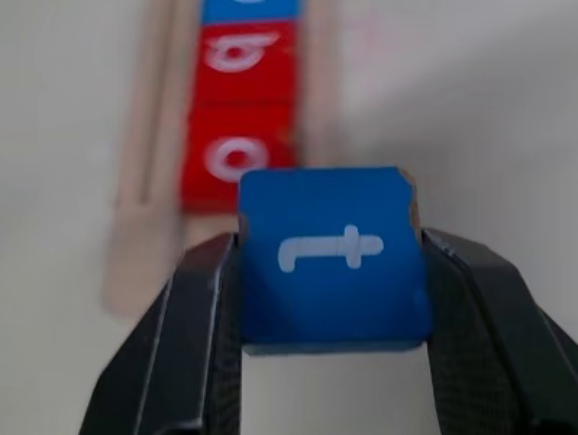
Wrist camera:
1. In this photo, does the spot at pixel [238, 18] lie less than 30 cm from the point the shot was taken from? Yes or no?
Yes
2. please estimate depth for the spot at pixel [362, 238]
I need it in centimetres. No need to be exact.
Approximately 10 cm
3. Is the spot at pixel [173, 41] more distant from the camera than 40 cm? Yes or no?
No
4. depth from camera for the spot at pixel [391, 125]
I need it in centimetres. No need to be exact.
Approximately 17 cm
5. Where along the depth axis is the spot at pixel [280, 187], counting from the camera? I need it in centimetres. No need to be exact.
Approximately 10 cm
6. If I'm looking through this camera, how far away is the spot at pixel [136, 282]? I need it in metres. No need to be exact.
Approximately 0.15 m
